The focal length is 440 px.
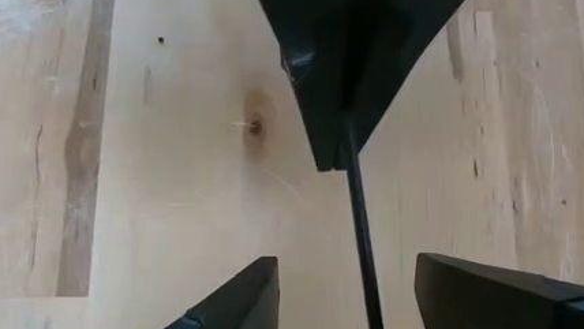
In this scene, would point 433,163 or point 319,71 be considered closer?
point 319,71

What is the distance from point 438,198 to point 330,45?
73 millimetres

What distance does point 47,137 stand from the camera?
0.481ft

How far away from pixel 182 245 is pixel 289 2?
84mm

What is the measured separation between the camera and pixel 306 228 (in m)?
0.140

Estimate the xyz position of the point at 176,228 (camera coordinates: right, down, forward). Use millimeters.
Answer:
(-36, 20, 139)

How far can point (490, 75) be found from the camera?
6.16 inches

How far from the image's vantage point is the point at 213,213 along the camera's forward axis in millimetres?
141

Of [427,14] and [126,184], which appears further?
[126,184]

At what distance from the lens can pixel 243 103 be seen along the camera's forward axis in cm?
15.1

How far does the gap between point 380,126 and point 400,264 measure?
0.047m

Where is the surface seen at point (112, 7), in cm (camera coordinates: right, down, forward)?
(-6.2, -5.4, 16.0)

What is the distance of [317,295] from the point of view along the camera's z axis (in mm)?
135

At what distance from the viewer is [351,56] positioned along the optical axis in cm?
9.8

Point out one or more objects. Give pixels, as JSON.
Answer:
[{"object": "rod", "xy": [362, 240]}]

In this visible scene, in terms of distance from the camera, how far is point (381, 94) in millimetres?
108

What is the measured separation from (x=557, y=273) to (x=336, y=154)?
0.280 ft
